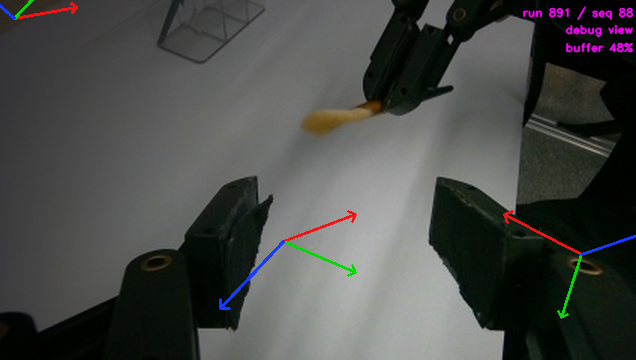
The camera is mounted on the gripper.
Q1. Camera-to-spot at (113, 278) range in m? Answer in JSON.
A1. {"estimate_m": 0.207}

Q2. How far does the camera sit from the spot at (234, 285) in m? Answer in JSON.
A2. {"estimate_m": 0.076}

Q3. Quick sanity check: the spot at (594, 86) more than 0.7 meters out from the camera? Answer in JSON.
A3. {"estimate": true}

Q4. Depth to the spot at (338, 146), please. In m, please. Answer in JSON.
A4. {"estimate_m": 0.284}

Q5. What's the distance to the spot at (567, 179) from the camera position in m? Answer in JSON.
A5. {"estimate_m": 1.159}

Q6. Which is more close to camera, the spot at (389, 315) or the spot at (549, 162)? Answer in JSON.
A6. {"estimate": "spot at (389, 315)"}

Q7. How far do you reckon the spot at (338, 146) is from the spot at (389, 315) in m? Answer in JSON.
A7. {"estimate_m": 0.141}

